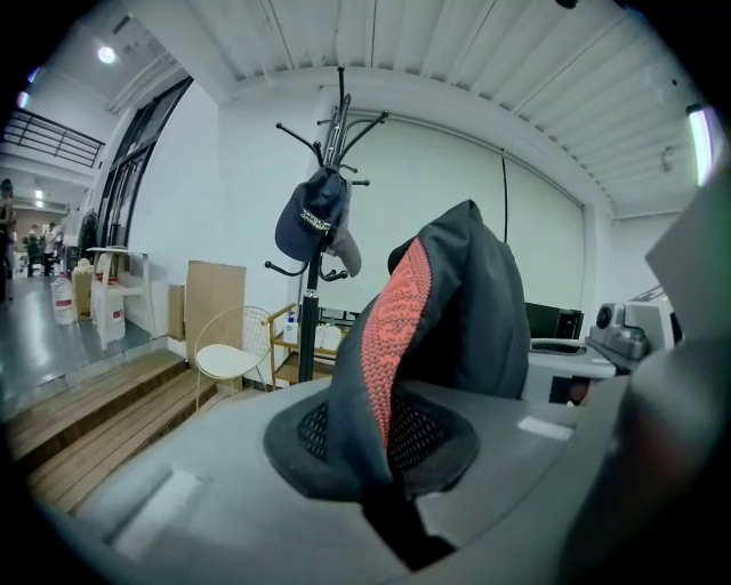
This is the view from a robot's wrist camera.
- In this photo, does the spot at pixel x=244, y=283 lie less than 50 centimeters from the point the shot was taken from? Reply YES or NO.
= NO
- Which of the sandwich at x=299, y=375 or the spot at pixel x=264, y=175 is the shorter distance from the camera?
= No sandwich in view
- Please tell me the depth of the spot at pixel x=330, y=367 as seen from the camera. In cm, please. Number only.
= 109.8
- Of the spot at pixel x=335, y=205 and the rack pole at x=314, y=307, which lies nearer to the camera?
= spot at pixel x=335, y=205
